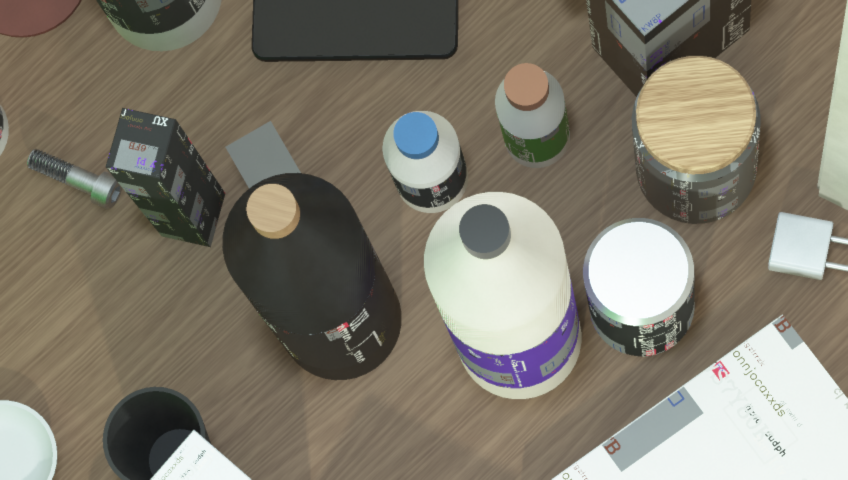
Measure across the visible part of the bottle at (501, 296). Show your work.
Physical span ≈ 8.6 cm
Opposite edges: (439, 310), (570, 281)
Apparent span = √((570 - 439)² + (310 - 281)²) = 134 px
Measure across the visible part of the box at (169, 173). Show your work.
Physical span ≈ 5.5 cm
Opposite edges: (135, 202), (197, 152)
Apparent span = √((197 - 135)² + (202 - 152)²) = 80 px
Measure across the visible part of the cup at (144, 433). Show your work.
Physical span ≈ 6.9 cm
Opposite edges: (105, 456), (193, 405)
Apparent span = √((193 - 105)² + (456 - 405)²) = 102 px
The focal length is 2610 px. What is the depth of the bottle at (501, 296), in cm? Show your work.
Depth = focal length · physical span / apparent span = 2610 · 8.6 / 134 = 167.5 cm
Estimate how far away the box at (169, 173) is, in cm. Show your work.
Depth = focal length · physical span / apparent span = 2610 · 5.5 / 80 = 179.4 cm
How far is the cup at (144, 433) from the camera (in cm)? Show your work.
Depth = focal length · physical span / apparent span = 2610 · 6.9 / 102 = 176.6 cm
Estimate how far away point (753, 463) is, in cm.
177.5
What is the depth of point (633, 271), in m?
1.74
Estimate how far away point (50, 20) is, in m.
1.94
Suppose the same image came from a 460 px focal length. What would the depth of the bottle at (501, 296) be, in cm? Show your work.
Depth = focal length · physical span / apparent span = 460 · 8.6 / 134 = 29.5 cm
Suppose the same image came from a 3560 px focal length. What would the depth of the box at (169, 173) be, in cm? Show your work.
Depth = focal length · physical span / apparent span = 3560 · 5.5 / 80 = 244.8 cm
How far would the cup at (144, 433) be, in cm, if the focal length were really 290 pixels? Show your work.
Depth = focal length · physical span / apparent span = 290 · 6.9 / 102 = 19.6 cm
